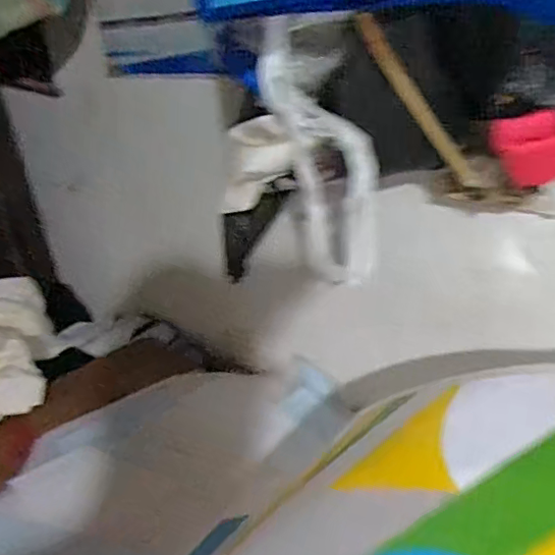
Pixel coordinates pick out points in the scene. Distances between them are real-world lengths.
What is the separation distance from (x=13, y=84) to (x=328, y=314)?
0.797 metres

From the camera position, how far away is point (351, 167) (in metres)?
0.527

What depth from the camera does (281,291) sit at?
977mm

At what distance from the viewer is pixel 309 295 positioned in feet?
2.968

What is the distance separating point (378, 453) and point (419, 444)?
0.141 feet

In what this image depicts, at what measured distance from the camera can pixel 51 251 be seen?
4.064 feet

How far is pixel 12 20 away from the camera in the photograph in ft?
2.802

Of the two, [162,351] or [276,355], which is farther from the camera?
[162,351]

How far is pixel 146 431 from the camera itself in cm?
92.8

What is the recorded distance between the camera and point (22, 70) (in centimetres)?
118.7

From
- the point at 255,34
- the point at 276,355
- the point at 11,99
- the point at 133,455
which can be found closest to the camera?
the point at 255,34

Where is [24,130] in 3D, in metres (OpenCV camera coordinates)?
(-0.521, -0.303, 1.206)

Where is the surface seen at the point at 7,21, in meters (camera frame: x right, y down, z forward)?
(-0.392, -0.371, 0.849)

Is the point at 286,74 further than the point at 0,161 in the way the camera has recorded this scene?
No

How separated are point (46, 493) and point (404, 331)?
549 mm

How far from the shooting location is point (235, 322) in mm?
1038

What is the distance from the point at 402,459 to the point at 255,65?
15.63 inches

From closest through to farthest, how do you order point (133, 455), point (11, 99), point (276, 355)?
point (133, 455) < point (276, 355) < point (11, 99)

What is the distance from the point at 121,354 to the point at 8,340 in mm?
244

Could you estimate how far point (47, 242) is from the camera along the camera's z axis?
1.230 m

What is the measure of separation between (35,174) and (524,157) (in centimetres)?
99.9

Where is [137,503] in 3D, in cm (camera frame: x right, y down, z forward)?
(-21.0, 34.1, 87.6)

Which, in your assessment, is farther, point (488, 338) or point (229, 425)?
point (229, 425)
